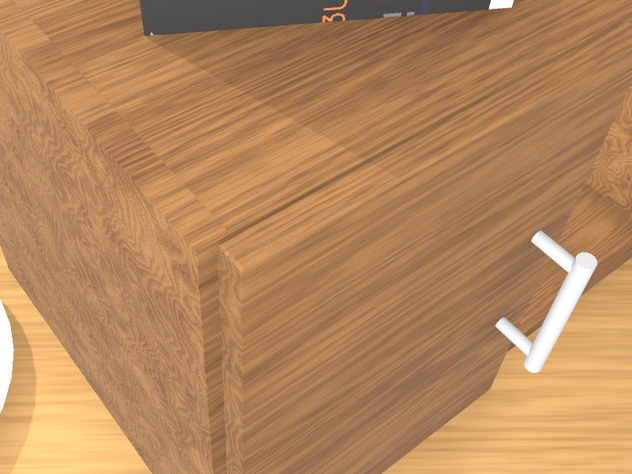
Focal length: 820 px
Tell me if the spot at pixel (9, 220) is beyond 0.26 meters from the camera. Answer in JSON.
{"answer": true}
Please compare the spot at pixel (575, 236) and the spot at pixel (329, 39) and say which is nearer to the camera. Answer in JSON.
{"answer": "spot at pixel (329, 39)"}
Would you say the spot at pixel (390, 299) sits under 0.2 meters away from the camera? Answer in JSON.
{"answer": false}
